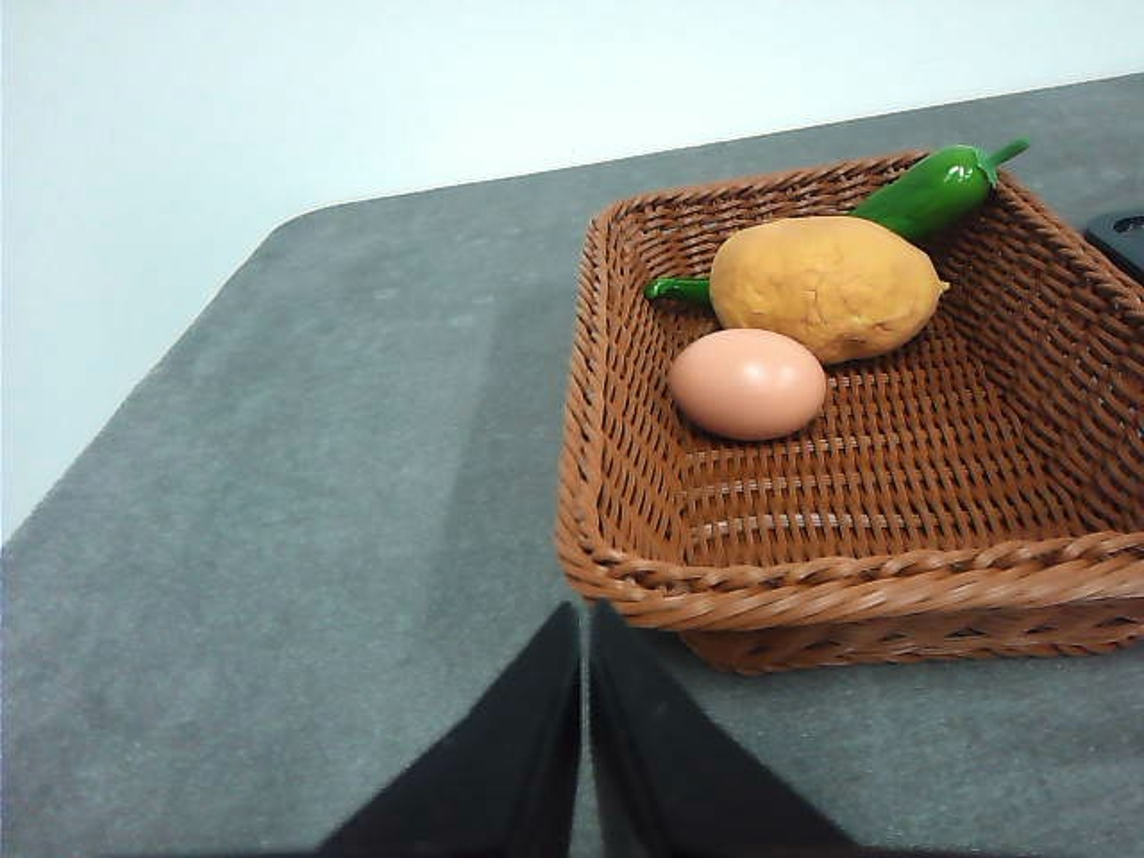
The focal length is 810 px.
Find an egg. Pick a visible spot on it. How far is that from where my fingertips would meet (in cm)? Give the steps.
Where the fingertips would meet: at (592, 624), depth ≈ 12.3 cm
Egg: at (753, 385), depth ≈ 30.0 cm
Forward = object depth - fingertip depth = 30.0 - 12.3 = 17.7 cm
Right of the fingertips ≈ 6.1 cm
Down from the fingertips ≈ -4.6 cm
Straight-line distance = √(forward² + right² + down²) = √(17.7² + 6.1² + (-4.6)²) = 19.3 cm
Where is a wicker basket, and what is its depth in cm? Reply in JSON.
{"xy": [955, 513], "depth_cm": 27.6}
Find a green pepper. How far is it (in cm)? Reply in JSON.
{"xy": [951, 179], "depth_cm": 35.8}
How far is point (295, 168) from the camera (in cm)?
70.1
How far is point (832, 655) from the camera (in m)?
0.231
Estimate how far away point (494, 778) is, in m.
0.076
